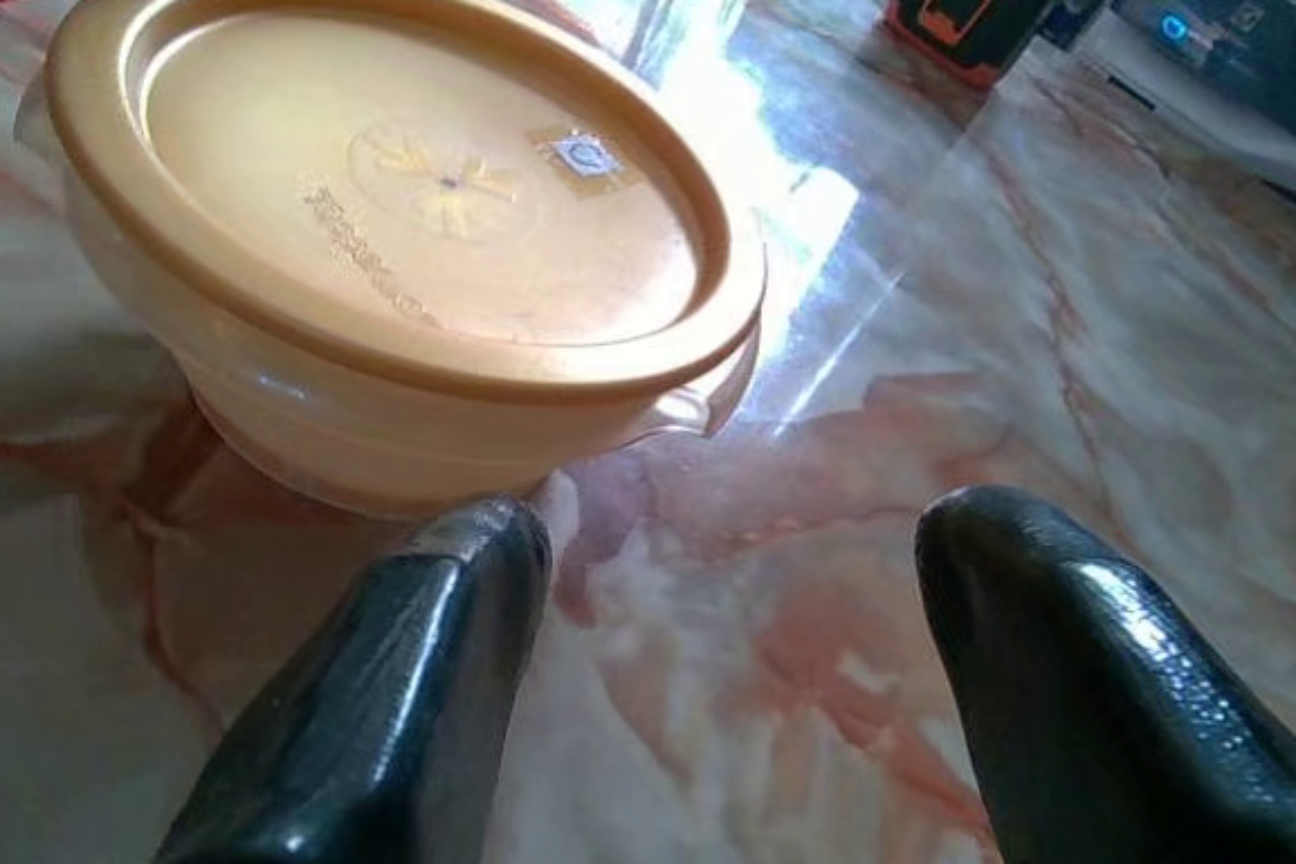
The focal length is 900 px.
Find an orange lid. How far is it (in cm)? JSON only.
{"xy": [376, 160], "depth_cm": 15.5}
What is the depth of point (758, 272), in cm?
16.9
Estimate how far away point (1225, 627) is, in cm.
26.3
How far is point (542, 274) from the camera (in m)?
0.154
